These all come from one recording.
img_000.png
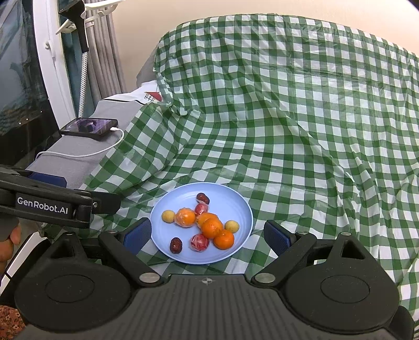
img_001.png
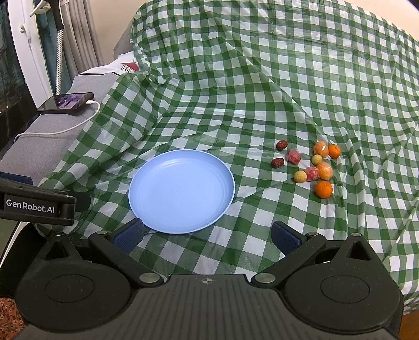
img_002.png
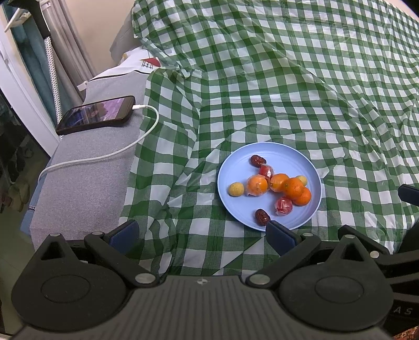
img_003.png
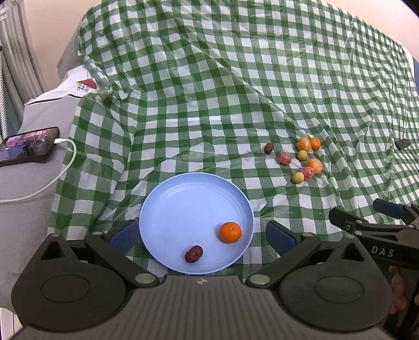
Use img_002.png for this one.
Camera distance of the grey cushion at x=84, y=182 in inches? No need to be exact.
9 inches
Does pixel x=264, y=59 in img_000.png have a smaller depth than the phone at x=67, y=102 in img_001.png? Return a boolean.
false
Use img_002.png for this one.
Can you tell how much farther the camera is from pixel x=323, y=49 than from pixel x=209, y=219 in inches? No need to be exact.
5 inches
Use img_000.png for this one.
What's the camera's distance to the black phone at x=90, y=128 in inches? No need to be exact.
16 inches
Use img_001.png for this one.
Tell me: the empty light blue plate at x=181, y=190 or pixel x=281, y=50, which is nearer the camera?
the empty light blue plate at x=181, y=190
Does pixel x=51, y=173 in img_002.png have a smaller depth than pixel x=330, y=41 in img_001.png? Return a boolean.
true
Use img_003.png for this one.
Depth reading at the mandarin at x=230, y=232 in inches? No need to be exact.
12 inches
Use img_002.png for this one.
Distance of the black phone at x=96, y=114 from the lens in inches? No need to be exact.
12 inches
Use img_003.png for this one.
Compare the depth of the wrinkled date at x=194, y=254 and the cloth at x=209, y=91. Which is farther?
the cloth
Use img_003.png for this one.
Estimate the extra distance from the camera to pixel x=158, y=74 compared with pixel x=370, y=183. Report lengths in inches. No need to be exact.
5 inches
